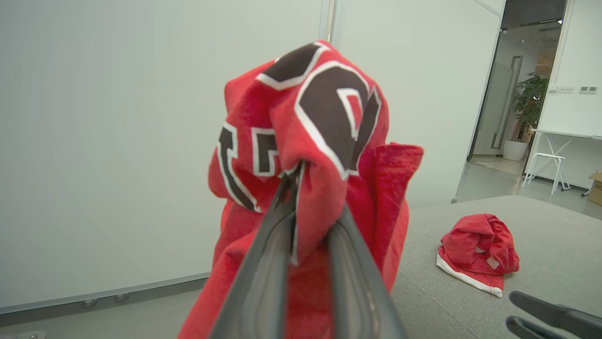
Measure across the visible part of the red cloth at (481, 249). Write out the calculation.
Physical size ~ 14.6 cm
Endpoints: (449, 232), (518, 269)
Apparent size = sqrt((518 - 449)**2 + (269 - 232)**2) = 78 px
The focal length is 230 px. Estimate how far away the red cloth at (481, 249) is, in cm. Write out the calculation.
Distance from the camera = focal length * physical size / apparent size = 230 * 14.6 / 78 = 43.1 cm
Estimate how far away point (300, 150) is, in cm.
6.1
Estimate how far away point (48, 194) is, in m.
0.53
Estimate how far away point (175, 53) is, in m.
0.58
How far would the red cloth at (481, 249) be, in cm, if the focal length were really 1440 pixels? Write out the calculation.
Distance from the camera = focal length * physical size / apparent size = 1440 * 14.6 / 78 = 269.5 cm
